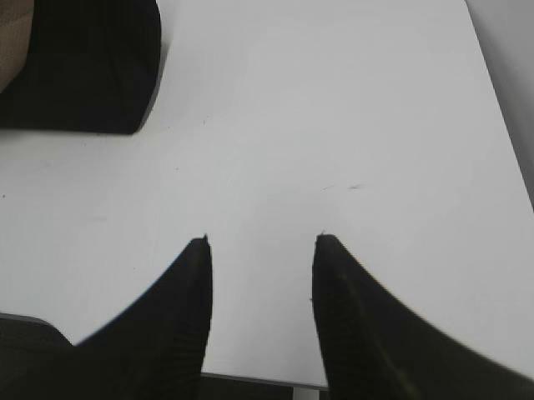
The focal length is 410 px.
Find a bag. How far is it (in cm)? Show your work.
Position in the image: (84, 67)
Edge pixels: (25, 62), (158, 68)
Apparent span = √((158 - 25)² + (68 - 62)²) = 133 px
True span ≈ 11.6 cm
Distance = focal length × true span / apparent span = 410 × 11.6 / 133 = 35.8 cm
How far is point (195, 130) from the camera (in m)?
0.41
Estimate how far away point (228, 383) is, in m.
0.29
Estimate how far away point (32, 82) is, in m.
0.36
